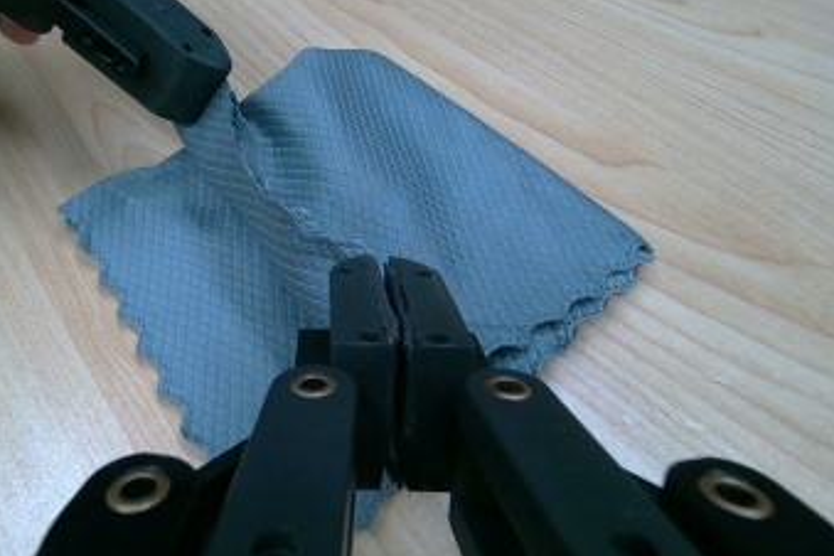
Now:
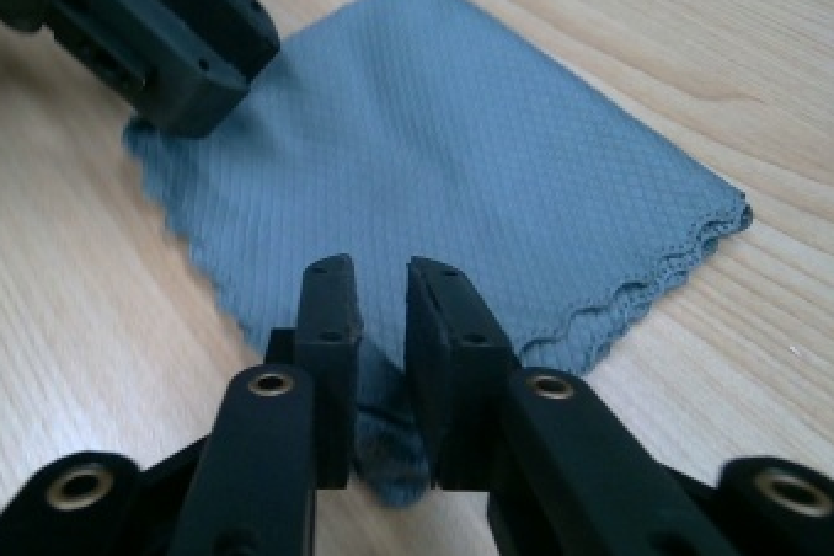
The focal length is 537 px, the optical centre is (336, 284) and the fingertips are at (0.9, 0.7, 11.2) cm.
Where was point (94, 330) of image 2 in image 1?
[18, 401]
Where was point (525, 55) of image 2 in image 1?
[457, 112]
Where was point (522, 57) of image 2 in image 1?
[456, 114]
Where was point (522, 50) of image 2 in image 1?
[454, 108]
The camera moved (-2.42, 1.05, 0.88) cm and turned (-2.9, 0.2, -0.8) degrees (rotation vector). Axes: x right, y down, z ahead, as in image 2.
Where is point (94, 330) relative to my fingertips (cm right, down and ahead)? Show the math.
Match in image 1: (18, 401)
Lens distortion: small
With the camera's turn undone = (18, 401) rotated by (2.9, -0.2, 0.8) degrees = (17, 369)
Shift in x = 17 − 94 = -77 px
Pixels from centre = 17 − 336 = -319 px
Depth = (focal length × move right − pixels from centre × move ahead) ÷ shift = (537 × (-2.42) − (-319) × 0.88) ÷ (-77) = (-1299.54 − (-280.72)) ÷ (-77) = -1018.82 ÷ (-77) = 13.2 cm
Right of the camera = (x − centre x) × depth ÷ focal length = (94 − 336) × 13.2 ÷ 537 = -5.9 cm
Down from the camera = (y − centre y) × depth ÷ focal length = (330 − 284) × 13.2 ÷ 537 = 1.1 cm
Offset = (right, down, depth) − fingertips = (-5.9, 1.1, 13.2) − (0.9, 0.7, 11.2) = (-6.8, 0.4, 2.0) cm
Would closing now pinch that exact spot? no
